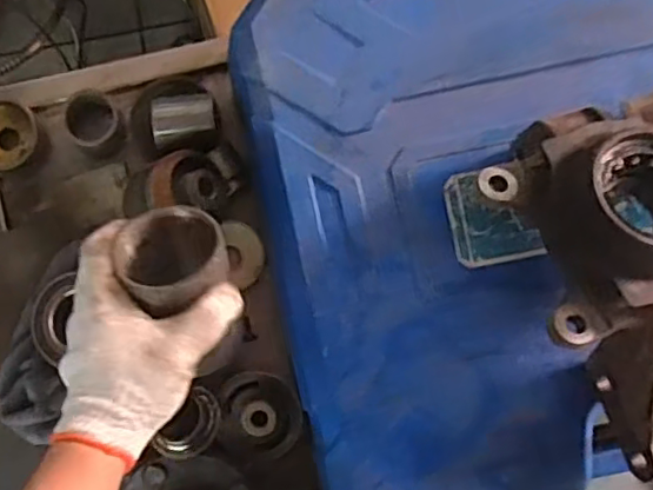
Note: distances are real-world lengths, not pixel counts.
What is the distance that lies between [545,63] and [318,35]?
0.551 ft

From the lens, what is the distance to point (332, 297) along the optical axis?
50.5cm

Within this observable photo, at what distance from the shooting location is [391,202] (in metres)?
0.52

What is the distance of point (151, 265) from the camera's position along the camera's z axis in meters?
0.47

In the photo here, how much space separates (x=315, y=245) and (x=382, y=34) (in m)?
0.16

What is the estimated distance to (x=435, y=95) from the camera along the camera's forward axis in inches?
21.29

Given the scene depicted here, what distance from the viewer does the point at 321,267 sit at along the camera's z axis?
507 mm

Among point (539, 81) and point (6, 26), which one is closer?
point (539, 81)

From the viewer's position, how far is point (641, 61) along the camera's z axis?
22.65 inches

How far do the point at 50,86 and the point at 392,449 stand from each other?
453 millimetres

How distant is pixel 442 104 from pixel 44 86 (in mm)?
369

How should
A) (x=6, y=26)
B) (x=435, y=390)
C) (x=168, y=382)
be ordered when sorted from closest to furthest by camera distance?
(x=168, y=382), (x=435, y=390), (x=6, y=26)

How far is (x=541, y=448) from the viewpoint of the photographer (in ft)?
1.70

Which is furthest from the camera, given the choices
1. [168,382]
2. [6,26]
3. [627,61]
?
[6,26]

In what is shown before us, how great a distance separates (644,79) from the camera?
569 mm

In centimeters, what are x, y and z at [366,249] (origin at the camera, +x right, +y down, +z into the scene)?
(2.7, 0.4, 51.8)

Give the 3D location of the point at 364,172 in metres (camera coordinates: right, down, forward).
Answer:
(0.025, -0.051, 0.524)

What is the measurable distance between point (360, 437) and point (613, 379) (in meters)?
0.17

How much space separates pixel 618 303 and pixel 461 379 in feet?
0.40

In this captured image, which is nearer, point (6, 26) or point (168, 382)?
point (168, 382)

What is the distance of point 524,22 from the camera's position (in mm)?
560

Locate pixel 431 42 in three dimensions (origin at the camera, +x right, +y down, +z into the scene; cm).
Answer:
(7.3, -14.4, 54.4)

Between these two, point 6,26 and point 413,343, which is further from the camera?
point 6,26
